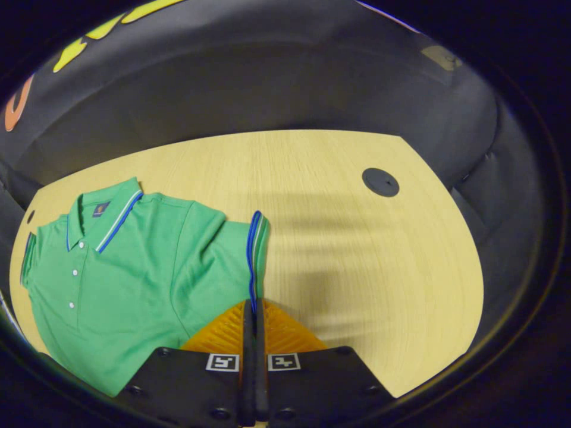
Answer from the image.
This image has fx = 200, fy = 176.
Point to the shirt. (127, 267)
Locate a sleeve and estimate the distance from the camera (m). (256, 250), 0.169 m
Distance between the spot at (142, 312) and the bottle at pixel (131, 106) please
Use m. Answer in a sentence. This image doesn't seem to have a bottle in it.
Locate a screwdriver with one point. I can't see the screwdriver here.
